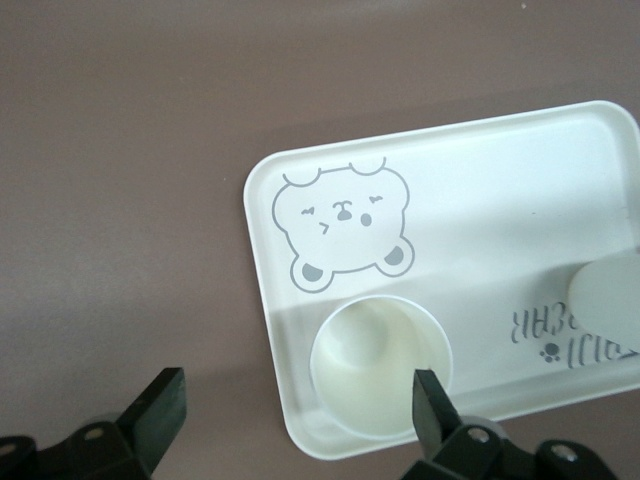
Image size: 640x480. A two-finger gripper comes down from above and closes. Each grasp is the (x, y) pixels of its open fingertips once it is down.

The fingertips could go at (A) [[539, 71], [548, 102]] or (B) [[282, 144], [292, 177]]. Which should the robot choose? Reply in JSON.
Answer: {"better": "B", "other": "misses"}

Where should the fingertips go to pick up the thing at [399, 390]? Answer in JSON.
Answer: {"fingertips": [[235, 305], [293, 292]]}

